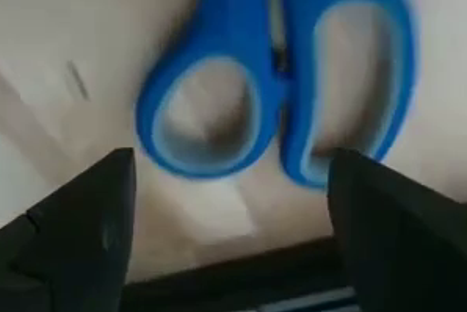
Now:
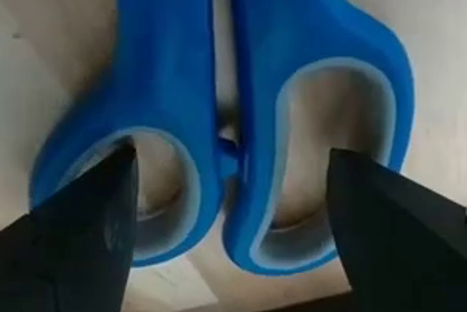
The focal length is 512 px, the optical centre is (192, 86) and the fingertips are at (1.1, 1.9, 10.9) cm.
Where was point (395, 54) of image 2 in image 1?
out of view
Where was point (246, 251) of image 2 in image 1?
[297, 166]
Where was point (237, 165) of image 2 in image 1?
[287, 91]
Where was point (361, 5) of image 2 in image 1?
out of view
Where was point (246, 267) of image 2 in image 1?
[299, 180]
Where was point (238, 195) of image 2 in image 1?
[289, 118]
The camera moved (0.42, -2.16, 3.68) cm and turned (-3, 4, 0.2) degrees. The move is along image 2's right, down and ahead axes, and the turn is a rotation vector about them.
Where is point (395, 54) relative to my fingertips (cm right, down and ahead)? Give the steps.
In image 1: out of view, so can't triangulate
Depth by eye ≈ 8.9 cm
Right of the camera = (x − centre x) × depth / focal length = (395 − 192) × 8.9 / 512 = 3.5 cm
Down from the camera = (y − centre y) × depth / focal length = (54 − 86) × 8.9 / 512 = -0.6 cm
Offset = (right, down, depth) − fingertips = (3.5, -0.6, 8.9) − (1.1, 1.9, 10.9) = (2.4, -2.5, -2.0) cm
Between the fingers? no
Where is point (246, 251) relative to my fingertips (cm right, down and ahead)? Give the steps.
In image 1: (297, 166)
Lens distortion: small
With the camera's turn undone = (297, 166) rotated by (3, -4, -0.2) degrees = (260, 138)
Shift in y = 138 − 251 = -113 px
Pixels from centre = 138 − 86 = 52 px
Depth = (focal length × move down − pixels from centre × move ahead) / shift = (512 × (-2.16) − 52 × 3.68) / (-113) = (-1105.92 − 191.36) / (-113) = -1297.28 / (-113) = 11.5 cm
Right of the camera = (x − centre x) × depth / focal length = (246 − 192) × 11.5 / 512 = 1.2 cm
Down from the camera = (y − centre y) × depth / focal length = (251 − 86) × 11.5 / 512 = 3.7 cm
Offset = (right, down, depth) − fingertips = (1.2, 3.7, 11.5) − (1.1, 1.9, 10.9) = (0.1, 1.8, 0.6) cm
Between the fingers? no
